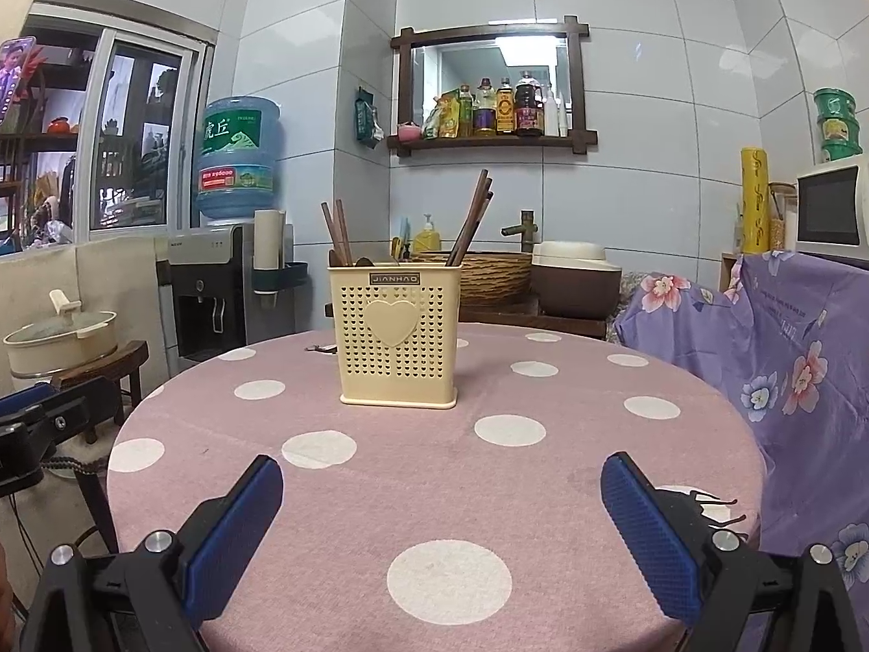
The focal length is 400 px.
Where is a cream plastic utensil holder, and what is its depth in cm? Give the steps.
Location: (395, 315)
Edges: (390, 405), (395, 264)
Span in the image = √((395 − 390)² + (405 − 264)²) = 141 px
Actual span ≈ 15.6 cm
Distance = focal length × actual span / span in the image = 400 × 15.6 / 141 = 44.3 cm
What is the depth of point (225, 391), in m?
0.47
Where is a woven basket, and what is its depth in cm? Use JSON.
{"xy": [492, 277], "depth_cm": 104.9}
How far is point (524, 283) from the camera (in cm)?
111.2
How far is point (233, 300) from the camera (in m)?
0.99
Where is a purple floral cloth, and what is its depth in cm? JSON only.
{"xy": [781, 333], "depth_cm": 72.6}
